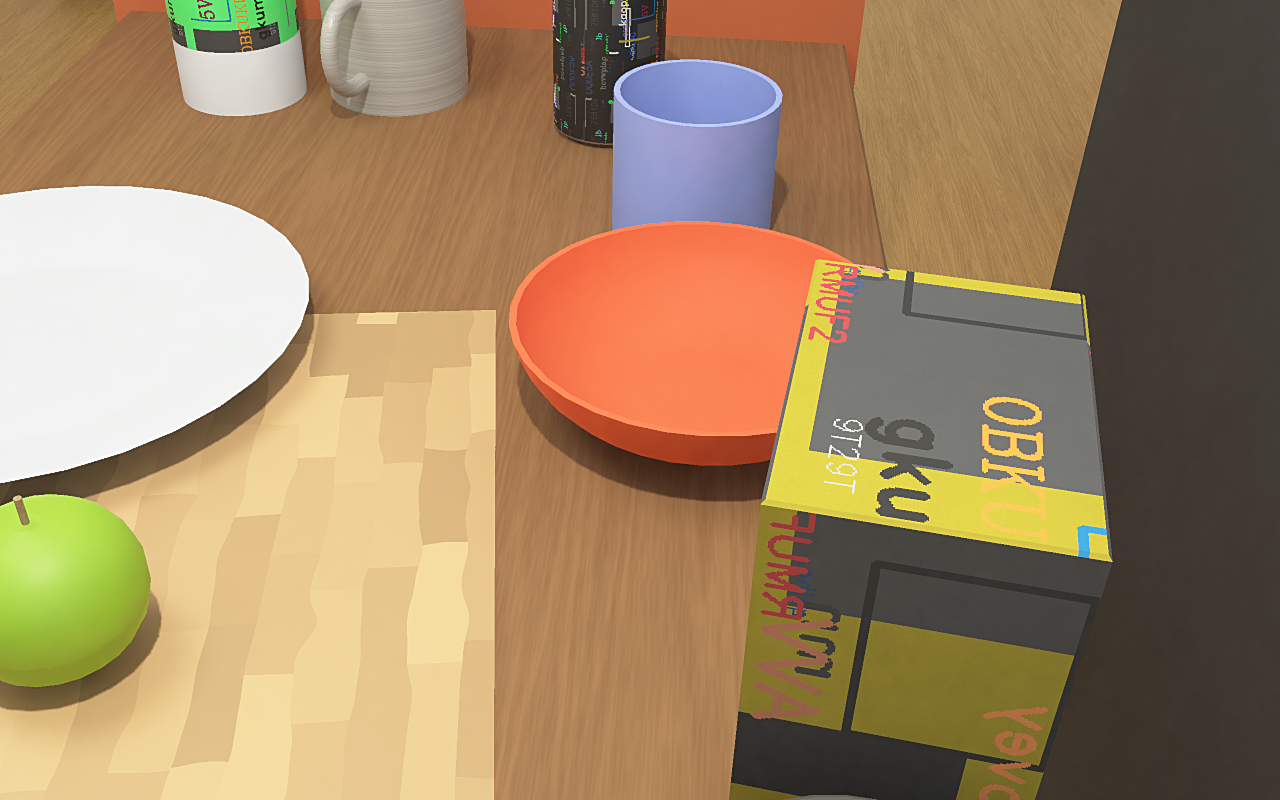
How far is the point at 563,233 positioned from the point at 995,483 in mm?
469

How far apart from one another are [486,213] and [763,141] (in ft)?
0.528

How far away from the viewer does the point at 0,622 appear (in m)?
0.396

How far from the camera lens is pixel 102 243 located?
2.132 ft

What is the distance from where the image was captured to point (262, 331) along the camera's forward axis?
1.894ft

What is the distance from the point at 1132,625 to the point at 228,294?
1.905ft

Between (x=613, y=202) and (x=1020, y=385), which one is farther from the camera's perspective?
(x=613, y=202)

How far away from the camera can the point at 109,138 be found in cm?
76.7

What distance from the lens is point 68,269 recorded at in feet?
2.093

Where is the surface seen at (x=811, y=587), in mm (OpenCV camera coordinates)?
(33, 36, 248)

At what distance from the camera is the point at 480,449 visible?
0.539m

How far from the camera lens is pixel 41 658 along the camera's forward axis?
0.403 meters

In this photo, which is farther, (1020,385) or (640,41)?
(640,41)

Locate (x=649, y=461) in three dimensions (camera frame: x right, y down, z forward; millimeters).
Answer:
(4, 25, 536)

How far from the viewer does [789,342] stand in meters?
0.594

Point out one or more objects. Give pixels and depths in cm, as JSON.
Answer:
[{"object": "box", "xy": [923, 542], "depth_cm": 23.6}, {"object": "bowl", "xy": [669, 336], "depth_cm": 60.3}]

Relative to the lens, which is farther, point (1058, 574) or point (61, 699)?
point (61, 699)

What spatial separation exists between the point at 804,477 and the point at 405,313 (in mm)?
407
